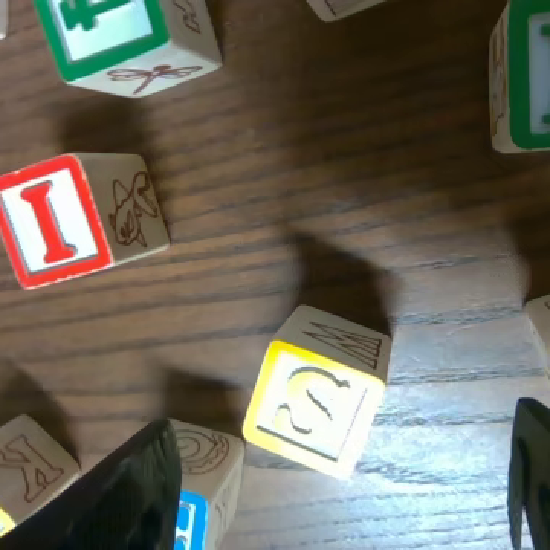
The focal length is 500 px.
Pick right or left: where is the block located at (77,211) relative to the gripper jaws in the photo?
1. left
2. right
1.
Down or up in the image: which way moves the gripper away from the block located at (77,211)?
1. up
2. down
2.
